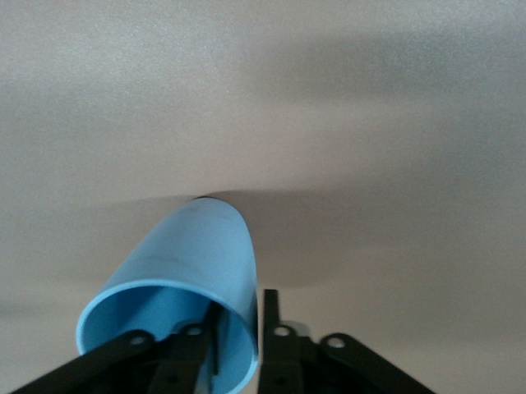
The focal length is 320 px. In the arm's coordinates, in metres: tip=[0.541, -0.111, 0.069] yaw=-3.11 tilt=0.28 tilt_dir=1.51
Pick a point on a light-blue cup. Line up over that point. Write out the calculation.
Light-blue cup: pixel (194, 260)
Spot straight below the gripper: (245, 320)
Offset right in the image ≈ -0.019 m
Offset up in the image ≈ 0.047 m
Image right, in the arm's axes = (cos(yaw), sin(yaw)) = (cos(-3.11), sin(-3.11)) = (-1.000, -0.032)
Image up, in the arm's axes = (-sin(yaw), cos(yaw)) = (0.032, -1.000)
Move = offset right * image right + offset up * image up = -0.019 * (-1.000, -0.032) + 0.047 * (0.032, -1.000) = (0.021, -0.046) m
Goal = tip + move = (0.541, -0.111) + (0.021, -0.046) = (0.562, -0.157) m
Distance to move = sqrt(0.021^2 + (-0.046)^2) = 0.051 m
Lined up to begin with (within 0.02 m)? 0.051 >= 0.02, so no
